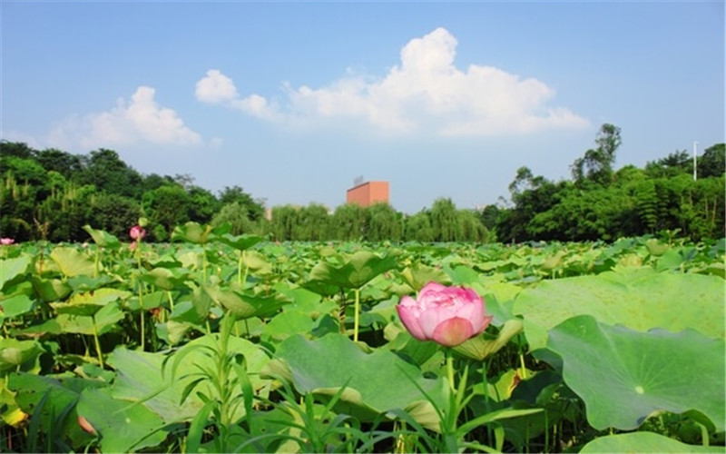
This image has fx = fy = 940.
<question>Depth estimate for the pink lotus flower at pixel (x=444, y=314), please. Answer in feet. A rough figure will do.</question>
<answer>6 feet.</answer>
<question>What's the as-the-crow-flies distance from the large lotus leaf at pixel (x=358, y=378) to the pink lotus flower at pixel (x=444, y=314) (feet)? A rough figure will do.</question>
<answer>1 foot.</answer>
<question>Estimate how far from the lens the large lotus leaf at pixel (x=358, y=378) is. Answer in feet. A rough figure will do.</question>
<answer>6 feet.</answer>
